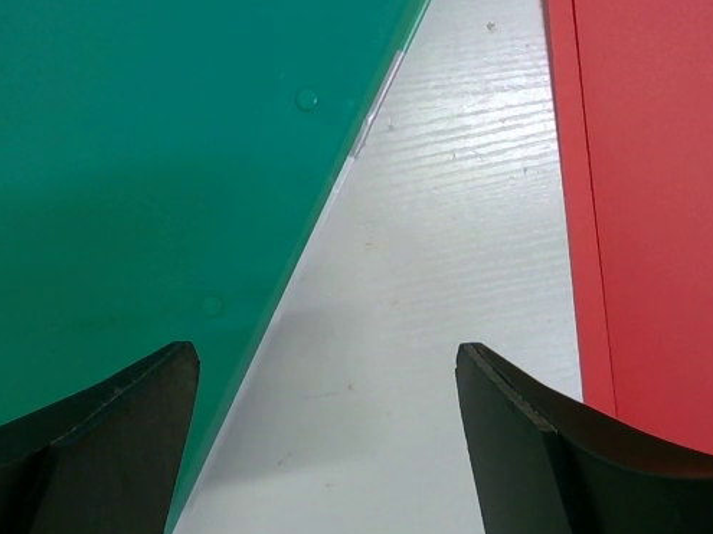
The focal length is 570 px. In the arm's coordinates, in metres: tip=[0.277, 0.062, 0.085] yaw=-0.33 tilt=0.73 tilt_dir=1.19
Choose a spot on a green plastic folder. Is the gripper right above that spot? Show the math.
Green plastic folder: pixel (123, 121)
Spot straight below the gripper: (323, 299)
Gap right in the image ~ -0.073 m
Gap up in the image ~ 0.070 m
Image right, in the arm's axes = (cos(yaw), sin(yaw)) = (cos(-0.33), sin(-0.33)) = (0.946, -0.324)
Image up, in the arm's axes = (-sin(yaw), cos(yaw)) = (0.324, 0.946)
Move = gap right * image right + gap up * image up = -0.073 * (0.946, -0.324) + 0.070 * (0.324, 0.946) = (-0.046, 0.090) m
Goal = tip + move = (0.277, 0.062) + (-0.046, 0.090) = (0.231, 0.152) m
Length of the move = sqrt((-0.046)**2 + 0.090**2) = 0.101 m
Lined up (within 0.02 m)? 0.101 >= 0.02, so no
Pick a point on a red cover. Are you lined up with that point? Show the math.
Red cover: pixel (677, 35)
Spot straight below the gripper: (323, 299)
Gap right in the image ~ 0.139 m
Gap up in the image ~ 0.105 m
Image right, in the arm's axes = (cos(yaw), sin(yaw)) = (cos(-0.33), sin(-0.33)) = (0.946, -0.324)
Image up, in the arm's axes = (-sin(yaw), cos(yaw)) = (0.324, 0.946)
Move = gap right * image right + gap up * image up = 0.139 * (0.946, -0.324) + 0.105 * (0.324, 0.946) = (0.166, 0.054) m
Goal = tip + move = (0.277, 0.062) + (0.166, 0.054) = (0.443, 0.116) m
Length of the move = sqrt(0.166**2 + 0.054**2) = 0.175 m
Lined up (within 0.02 m)? 0.175 >= 0.02, so no
